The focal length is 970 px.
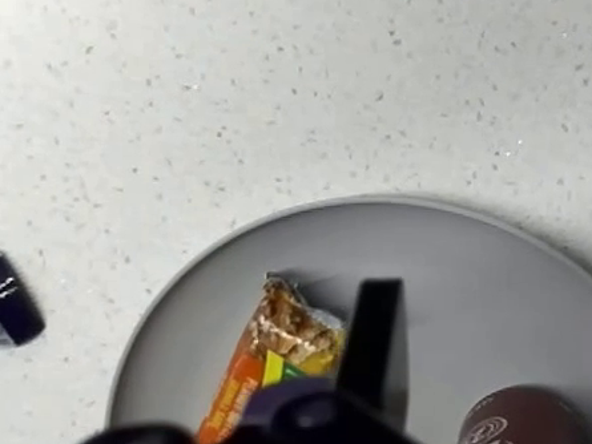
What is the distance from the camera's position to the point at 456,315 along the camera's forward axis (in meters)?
0.412

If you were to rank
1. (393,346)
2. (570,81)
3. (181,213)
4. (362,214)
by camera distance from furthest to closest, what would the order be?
(181,213), (362,214), (570,81), (393,346)

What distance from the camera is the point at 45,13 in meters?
0.438

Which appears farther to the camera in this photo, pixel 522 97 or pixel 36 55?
pixel 36 55

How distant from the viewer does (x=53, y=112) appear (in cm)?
45.0

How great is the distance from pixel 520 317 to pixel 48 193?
21.7 centimetres

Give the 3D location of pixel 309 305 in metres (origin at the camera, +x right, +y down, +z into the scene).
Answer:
(0.007, 0.036, 0.431)

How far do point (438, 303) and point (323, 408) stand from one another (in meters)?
0.305

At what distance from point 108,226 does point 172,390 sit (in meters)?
0.079

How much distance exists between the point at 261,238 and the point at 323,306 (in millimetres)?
41

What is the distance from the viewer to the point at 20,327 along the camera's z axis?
0.478 metres

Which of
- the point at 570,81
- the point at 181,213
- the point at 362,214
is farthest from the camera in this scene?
the point at 181,213

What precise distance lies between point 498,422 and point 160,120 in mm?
192

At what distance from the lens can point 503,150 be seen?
1.284 ft

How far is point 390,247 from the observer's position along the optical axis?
41.1 cm

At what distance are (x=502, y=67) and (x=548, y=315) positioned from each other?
10.6 centimetres

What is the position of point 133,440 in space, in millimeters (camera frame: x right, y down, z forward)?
(-17, 24, 113)

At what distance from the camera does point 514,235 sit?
1.274ft

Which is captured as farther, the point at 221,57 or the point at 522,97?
the point at 221,57

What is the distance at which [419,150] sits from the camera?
1.321 ft

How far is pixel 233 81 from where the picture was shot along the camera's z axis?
16.56 inches

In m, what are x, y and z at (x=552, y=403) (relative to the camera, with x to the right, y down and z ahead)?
(0.107, 0.076, 0.396)
